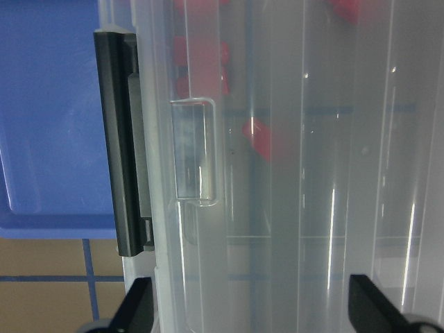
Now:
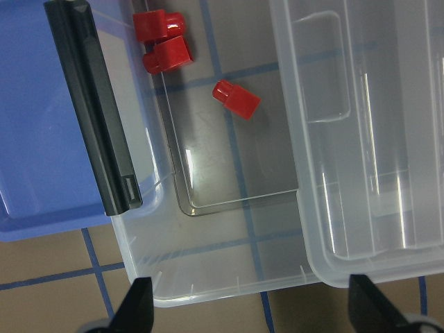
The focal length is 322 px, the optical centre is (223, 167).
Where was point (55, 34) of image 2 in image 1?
[100, 66]
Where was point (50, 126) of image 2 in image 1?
[69, 130]
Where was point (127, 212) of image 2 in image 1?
[140, 254]
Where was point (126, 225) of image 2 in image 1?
[136, 266]
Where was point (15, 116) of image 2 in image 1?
[35, 113]
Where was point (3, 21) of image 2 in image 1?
[40, 16]
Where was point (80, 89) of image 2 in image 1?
[115, 125]
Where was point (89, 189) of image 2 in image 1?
[98, 199]
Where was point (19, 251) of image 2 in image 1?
[15, 247]
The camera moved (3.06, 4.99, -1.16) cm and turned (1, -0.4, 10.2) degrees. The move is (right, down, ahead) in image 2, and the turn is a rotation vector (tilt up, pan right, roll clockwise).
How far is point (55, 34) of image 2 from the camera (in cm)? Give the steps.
Same point in image 1: (100, 66)
Lens distortion: small
Without the rotation = (100, 66) rotated by (-1, 0.4, -10.2) degrees = (88, 95)
Shift in y = 95 − 34 = 61 px
Pixels from centre = 95 − 167 = -72 px
Depth = (focal length × move down − pixels from centre × move ahead) ÷ shift = (322 × 4.99 − (-72) × (-1.16)) ÷ 61 = (1606.78 − 83.52) ÷ 61 = 1523.26 ÷ 61 = 25.0 cm
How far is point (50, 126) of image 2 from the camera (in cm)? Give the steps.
Same point in image 1: (69, 130)
Lens distortion: small
Without the rotation = (69, 130) rotated by (-1, 0.4, -10.2) degrees = (68, 163)
Shift in y = 163 − 126 = 37 px
Pixels from centre = 163 − 167 = -4 px
Depth = (focal length × move down − pixels from centre × move ahead) ÷ shift = (322 × 4.99 − (-4) × (-1.16)) ÷ 37 = (1606.78 − 4.64) ÷ 37 = 1602.14 ÷ 37 = 43.3 cm
